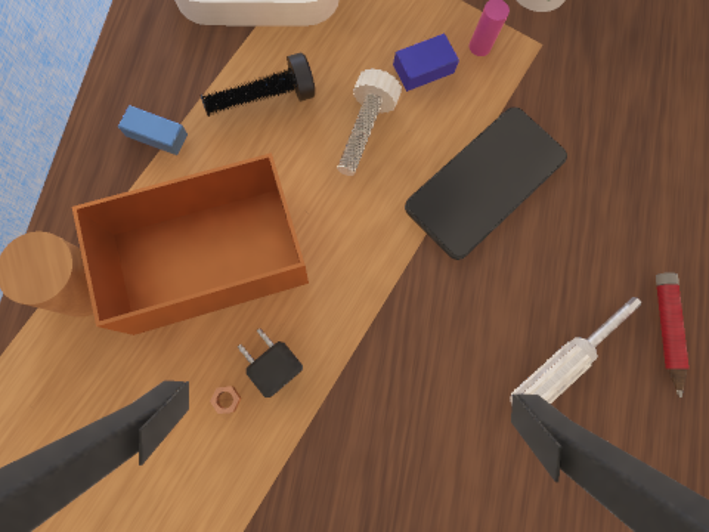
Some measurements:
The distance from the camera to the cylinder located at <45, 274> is 33.6 centimetres.
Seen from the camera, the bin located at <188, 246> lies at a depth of 41.3 centimetres.
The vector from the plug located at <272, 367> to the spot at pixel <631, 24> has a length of 45.6 centimetres.
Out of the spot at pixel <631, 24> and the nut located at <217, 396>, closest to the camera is the nut located at <217, 396>.
